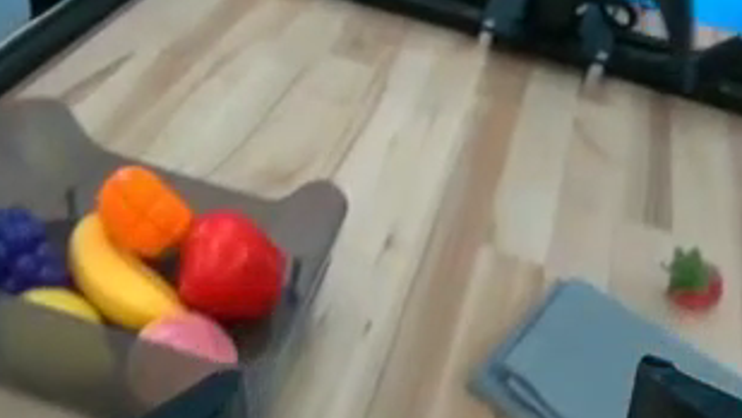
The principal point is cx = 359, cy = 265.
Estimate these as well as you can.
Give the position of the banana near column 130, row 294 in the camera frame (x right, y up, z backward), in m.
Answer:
(-0.117, -0.015, -0.397)
